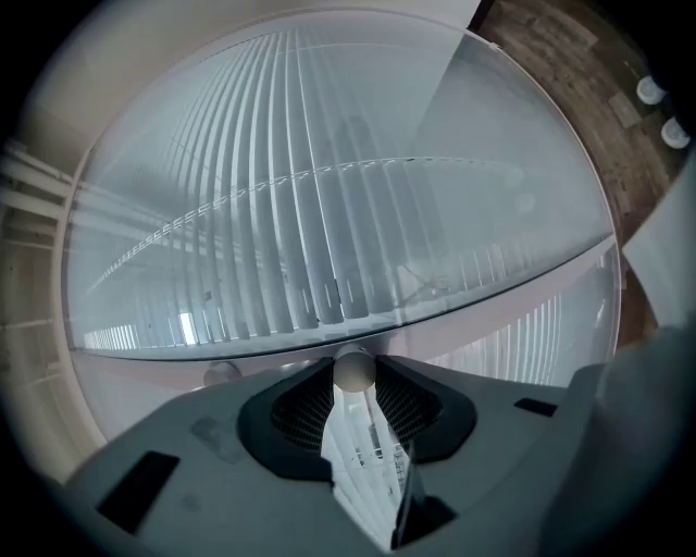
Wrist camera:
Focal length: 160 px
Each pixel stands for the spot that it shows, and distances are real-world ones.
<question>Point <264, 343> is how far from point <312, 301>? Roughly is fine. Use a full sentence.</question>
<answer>The direct distance between point <312, 301> and point <264, 343> works out to 6 cm.</answer>
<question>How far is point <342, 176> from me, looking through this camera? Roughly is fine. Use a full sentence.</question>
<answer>The scene depth at point <342, 176> is 14 cm.</answer>
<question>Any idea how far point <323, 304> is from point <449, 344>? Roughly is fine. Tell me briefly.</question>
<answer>Straight-line distance, point <323, 304> to point <449, 344>: 12 cm.</answer>
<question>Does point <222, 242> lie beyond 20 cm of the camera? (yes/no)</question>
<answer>No.</answer>
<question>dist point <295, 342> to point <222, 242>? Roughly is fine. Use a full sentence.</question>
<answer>A string stretched from point <295, 342> to point <222, 242> would measure 11 cm.</answer>
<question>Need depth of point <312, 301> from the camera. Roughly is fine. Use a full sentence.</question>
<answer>Along the camera's viewing axis, point <312, 301> is 13 cm out.</answer>
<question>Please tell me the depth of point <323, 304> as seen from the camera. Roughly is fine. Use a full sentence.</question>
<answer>In camera coordinates, point <323, 304> has a depth of 13 cm.</answer>
